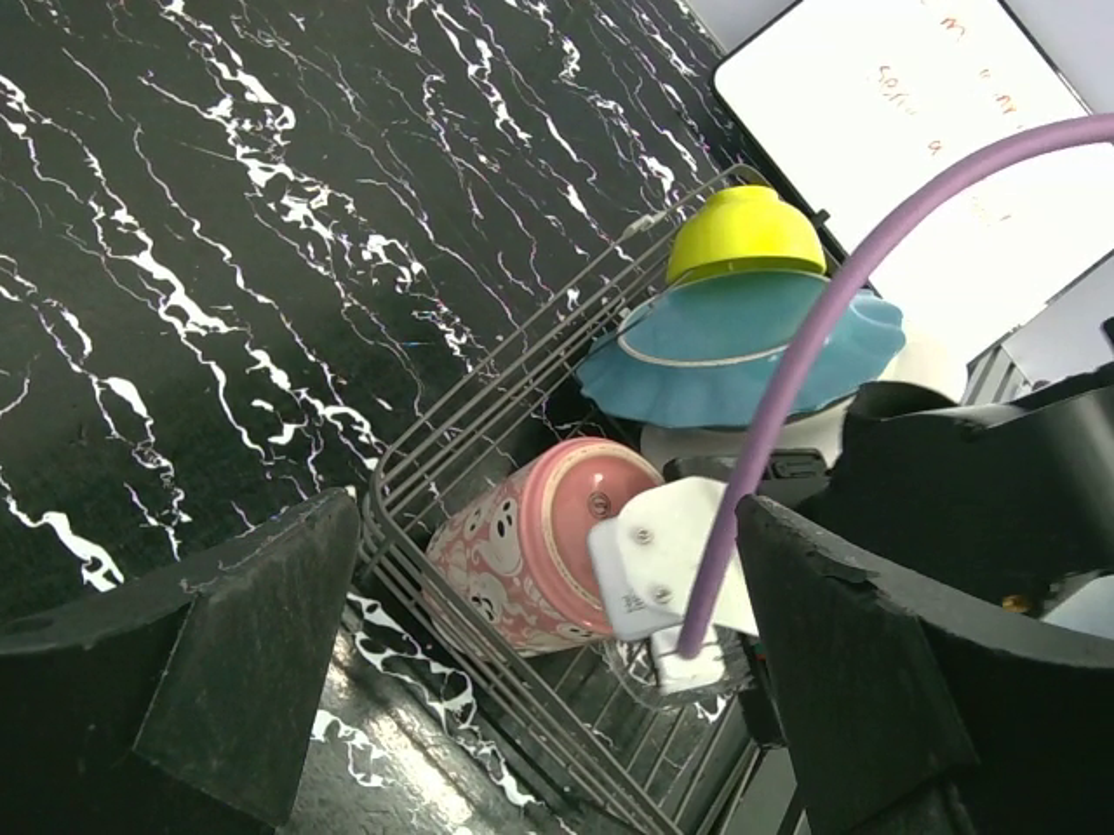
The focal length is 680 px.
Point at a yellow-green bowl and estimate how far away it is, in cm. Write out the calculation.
Position in the image: (744, 230)
Endpoints: (676, 237), (813, 226)
Size in the image = √((813 − 676)² + (237 − 226)²) = 137 px
Actual size ≈ 9.4 cm
Depth = focal length × actual size ÷ size in the image = 680 × 9.4 ÷ 137 = 46.7 cm
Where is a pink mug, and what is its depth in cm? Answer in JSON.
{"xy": [512, 552], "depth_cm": 27.4}
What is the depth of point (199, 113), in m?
0.427
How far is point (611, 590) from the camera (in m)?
0.222
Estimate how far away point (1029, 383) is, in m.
0.875
